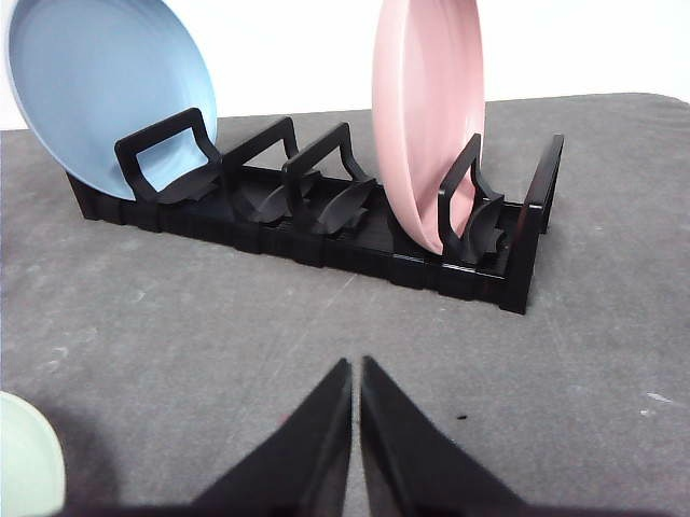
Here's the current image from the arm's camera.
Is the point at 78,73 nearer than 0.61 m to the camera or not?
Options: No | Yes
Yes
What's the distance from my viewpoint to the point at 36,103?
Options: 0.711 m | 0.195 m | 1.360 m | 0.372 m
0.372 m
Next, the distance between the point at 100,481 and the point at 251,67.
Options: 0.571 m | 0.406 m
0.571 m
